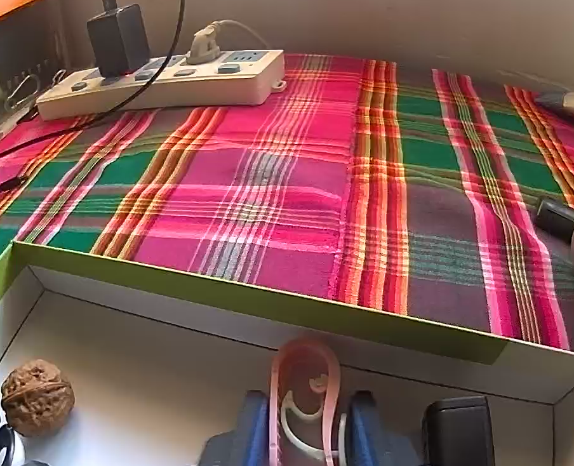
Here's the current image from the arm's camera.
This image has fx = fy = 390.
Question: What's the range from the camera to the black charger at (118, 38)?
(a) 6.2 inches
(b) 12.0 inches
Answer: b

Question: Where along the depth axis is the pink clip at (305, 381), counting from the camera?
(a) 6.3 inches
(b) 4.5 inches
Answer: b

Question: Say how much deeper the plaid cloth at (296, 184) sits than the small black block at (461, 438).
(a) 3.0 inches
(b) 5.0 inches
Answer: b

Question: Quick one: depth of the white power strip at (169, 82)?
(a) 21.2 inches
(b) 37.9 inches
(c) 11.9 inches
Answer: c

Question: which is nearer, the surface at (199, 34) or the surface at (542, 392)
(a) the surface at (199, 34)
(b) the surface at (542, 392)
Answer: b

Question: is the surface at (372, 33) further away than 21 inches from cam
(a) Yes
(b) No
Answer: b

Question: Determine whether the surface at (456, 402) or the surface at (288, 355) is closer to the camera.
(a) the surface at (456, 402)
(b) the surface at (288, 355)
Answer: a

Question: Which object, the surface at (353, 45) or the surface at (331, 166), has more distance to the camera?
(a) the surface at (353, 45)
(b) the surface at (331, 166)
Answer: a

